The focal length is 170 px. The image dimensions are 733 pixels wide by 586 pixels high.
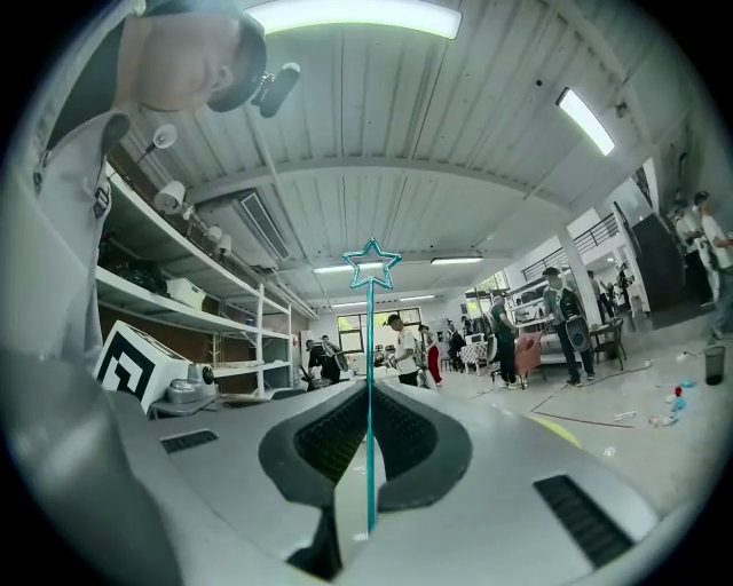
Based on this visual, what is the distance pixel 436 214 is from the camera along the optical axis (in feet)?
8.008

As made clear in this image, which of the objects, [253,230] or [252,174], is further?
[253,230]

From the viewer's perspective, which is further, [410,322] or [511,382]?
[410,322]

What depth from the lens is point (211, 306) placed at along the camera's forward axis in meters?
1.625

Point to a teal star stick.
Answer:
(370, 342)

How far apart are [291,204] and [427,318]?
4.709 metres

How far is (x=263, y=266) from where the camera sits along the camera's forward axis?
2552mm

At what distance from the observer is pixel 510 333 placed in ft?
7.838

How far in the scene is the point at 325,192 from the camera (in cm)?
185.5

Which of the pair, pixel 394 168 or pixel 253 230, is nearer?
pixel 394 168

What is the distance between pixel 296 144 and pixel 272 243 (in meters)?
1.303

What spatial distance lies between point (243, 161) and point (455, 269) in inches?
185.88

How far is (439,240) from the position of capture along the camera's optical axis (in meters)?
3.147

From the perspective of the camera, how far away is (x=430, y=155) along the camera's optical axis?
4.889 ft

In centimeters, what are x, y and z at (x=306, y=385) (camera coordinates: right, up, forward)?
(-122.1, -175.4, 298.6)

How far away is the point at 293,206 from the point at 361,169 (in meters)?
1.019

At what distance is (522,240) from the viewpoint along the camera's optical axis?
325.0cm

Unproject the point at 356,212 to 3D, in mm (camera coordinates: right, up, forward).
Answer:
(-183, 1121, 2243)
